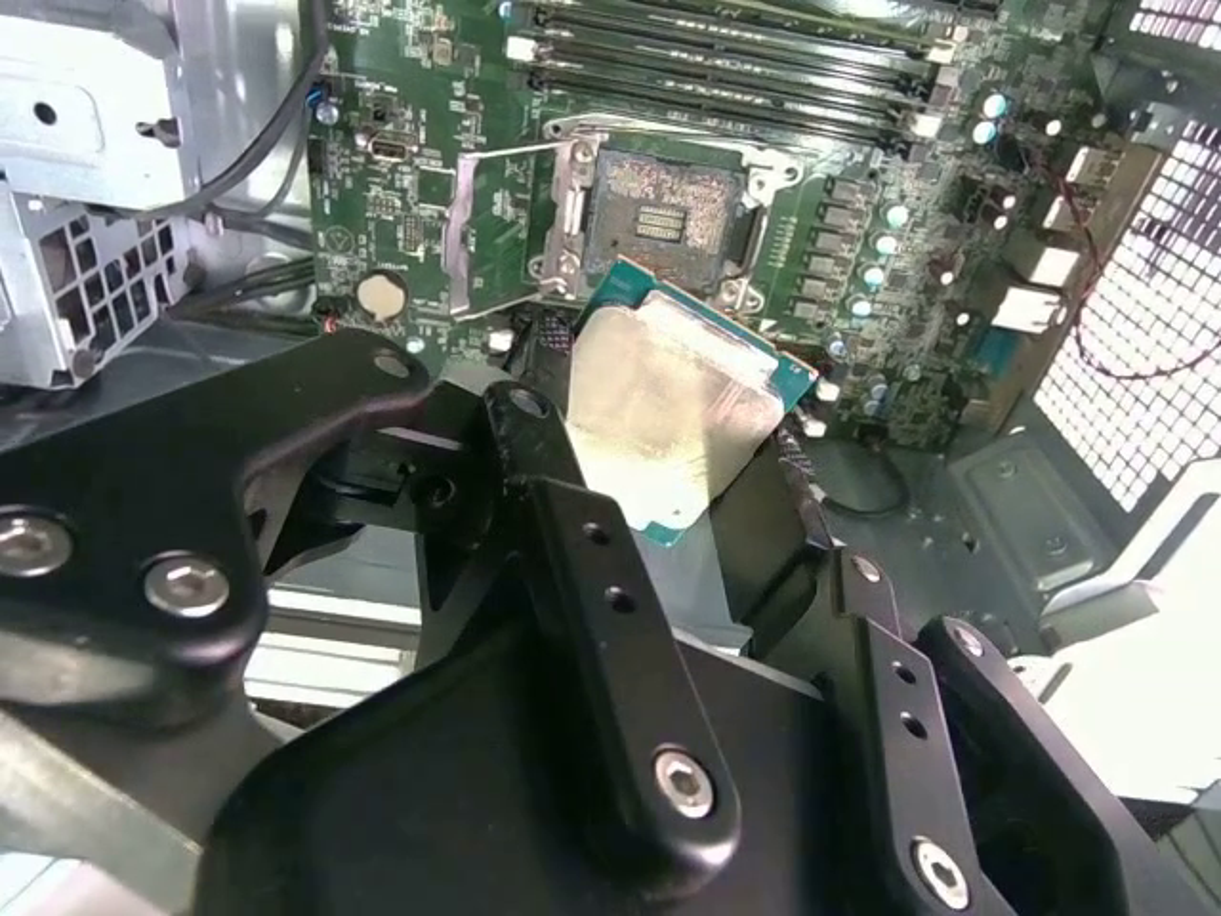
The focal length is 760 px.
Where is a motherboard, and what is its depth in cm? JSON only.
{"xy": [828, 166], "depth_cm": 29.6}
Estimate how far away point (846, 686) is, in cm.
9.0
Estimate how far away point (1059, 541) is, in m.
0.262
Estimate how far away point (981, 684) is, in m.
0.103
